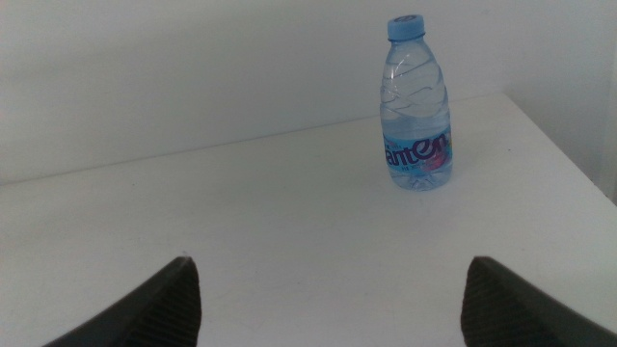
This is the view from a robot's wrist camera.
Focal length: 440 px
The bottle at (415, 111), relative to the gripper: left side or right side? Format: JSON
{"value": "right"}
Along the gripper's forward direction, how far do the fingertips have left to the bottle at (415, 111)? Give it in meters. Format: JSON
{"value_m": 0.29}
